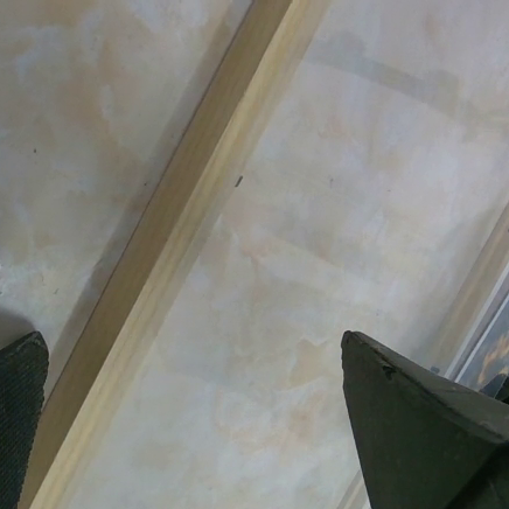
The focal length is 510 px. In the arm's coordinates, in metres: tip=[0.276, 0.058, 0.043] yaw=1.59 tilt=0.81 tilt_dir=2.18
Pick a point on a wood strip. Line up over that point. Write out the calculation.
Wood strip: at (277, 29)
Spot straight below the gripper: (140, 311)
Gap right in the picture ≈ 0.054 m
Gap up in the picture ≈ 0.084 m
Picture right, in the arm's axes = (cos(yaw), sin(yaw)) = (cos(1.59), sin(1.59)) = (-0.019, 1.000)
Picture up, in the arm's axes = (-sin(yaw), cos(yaw)) = (-1.000, -0.019)
Move = gap right × picture right + gap up × picture up = 0.054 × (-0.019, 1.000) + 0.084 × (-1.000, -0.019) = (-0.085, 0.052) m
New position = tip + move = (0.276, 0.058) + (-0.085, 0.052) = (0.191, 0.110) m
Distance to move = √((-0.085)² + 0.052²) = 0.100 m
Already lined up (within 0.02 m)? 0.100 ≥ 0.02, so no
